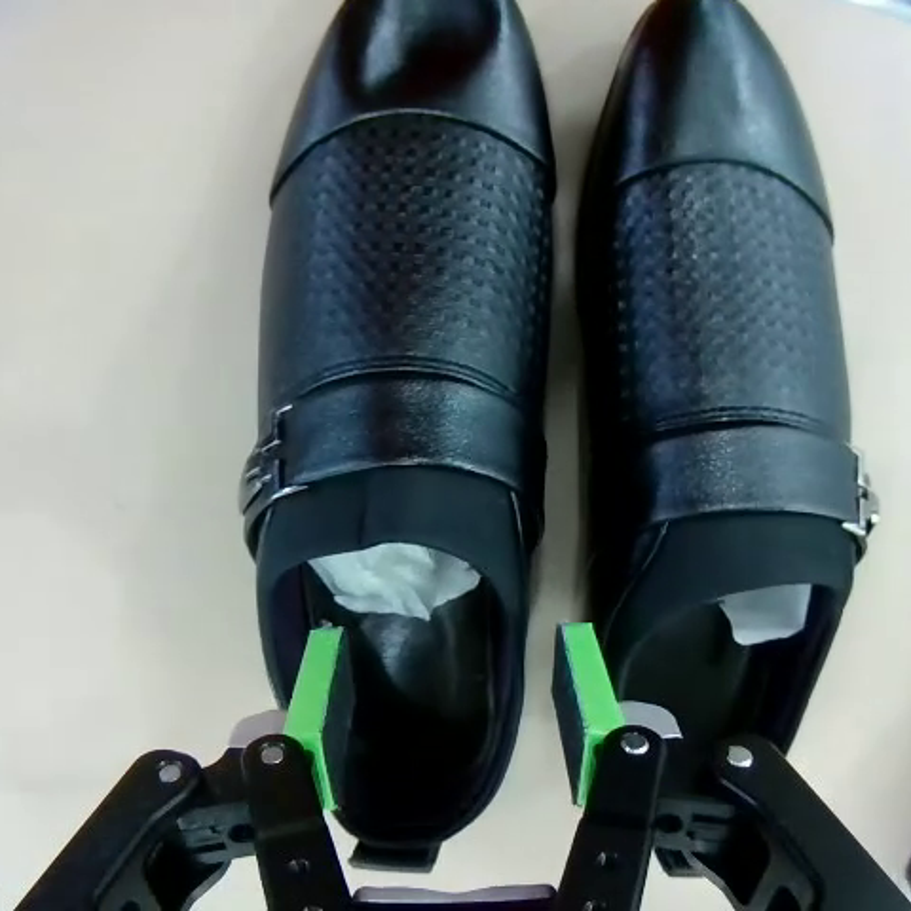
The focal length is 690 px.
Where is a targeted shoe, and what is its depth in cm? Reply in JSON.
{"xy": [405, 285], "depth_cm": 16.1}
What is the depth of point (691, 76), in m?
0.165
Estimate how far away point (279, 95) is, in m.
0.205
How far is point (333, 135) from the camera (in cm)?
17.0
